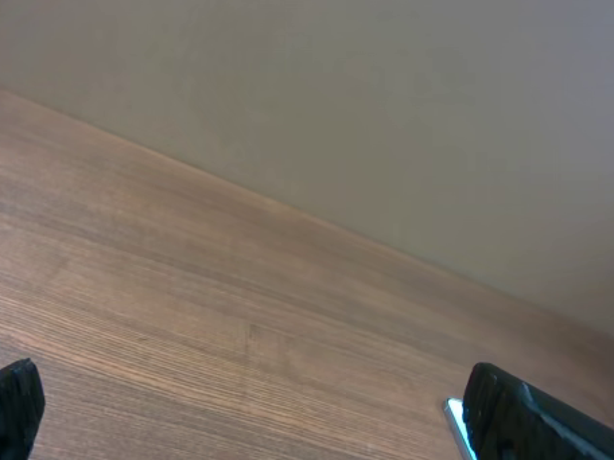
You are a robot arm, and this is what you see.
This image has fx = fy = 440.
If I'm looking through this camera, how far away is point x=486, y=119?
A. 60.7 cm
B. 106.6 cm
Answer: A.
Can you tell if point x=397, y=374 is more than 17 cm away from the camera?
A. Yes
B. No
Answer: A.
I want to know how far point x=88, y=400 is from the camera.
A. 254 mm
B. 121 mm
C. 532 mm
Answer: A.
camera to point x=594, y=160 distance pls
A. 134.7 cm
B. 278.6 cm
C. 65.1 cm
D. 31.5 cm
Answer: C.
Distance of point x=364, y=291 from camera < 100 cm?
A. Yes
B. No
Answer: A.
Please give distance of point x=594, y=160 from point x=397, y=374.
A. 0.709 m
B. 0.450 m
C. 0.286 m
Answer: B.
